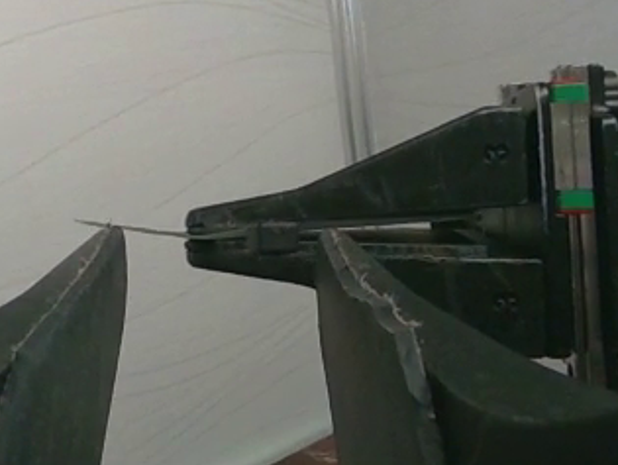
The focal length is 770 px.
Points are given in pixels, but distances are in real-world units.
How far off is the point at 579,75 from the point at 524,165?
24mm

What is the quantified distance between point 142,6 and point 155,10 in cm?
1.8

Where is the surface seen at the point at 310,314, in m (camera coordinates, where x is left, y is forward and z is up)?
(0.000, 0.996, -0.102)

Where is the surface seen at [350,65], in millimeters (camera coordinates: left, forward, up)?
(-53, 1004, 219)

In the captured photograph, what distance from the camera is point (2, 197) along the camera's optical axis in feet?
2.284

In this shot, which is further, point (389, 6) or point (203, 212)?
point (389, 6)

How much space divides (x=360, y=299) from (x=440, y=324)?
0.045 ft

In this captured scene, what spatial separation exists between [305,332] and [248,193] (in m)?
0.199

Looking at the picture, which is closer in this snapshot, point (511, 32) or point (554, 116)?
point (554, 116)

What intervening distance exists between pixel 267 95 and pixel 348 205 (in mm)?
763

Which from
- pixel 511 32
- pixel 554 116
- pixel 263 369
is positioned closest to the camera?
pixel 554 116

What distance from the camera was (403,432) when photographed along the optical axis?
8.2 cm

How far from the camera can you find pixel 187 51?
0.835 metres

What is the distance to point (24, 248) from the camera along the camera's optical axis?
715 mm

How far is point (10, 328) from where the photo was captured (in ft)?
0.293

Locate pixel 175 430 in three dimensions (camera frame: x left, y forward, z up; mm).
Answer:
(148, 855, -215)

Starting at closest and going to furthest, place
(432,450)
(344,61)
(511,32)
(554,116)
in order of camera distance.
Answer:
(432,450) → (554,116) → (511,32) → (344,61)

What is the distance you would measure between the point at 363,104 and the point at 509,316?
860 mm

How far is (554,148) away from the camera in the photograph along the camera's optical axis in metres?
0.177

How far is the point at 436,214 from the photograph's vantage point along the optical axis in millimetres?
182

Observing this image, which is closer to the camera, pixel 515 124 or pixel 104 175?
pixel 515 124

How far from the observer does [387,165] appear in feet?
0.589

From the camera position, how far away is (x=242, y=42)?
890 mm
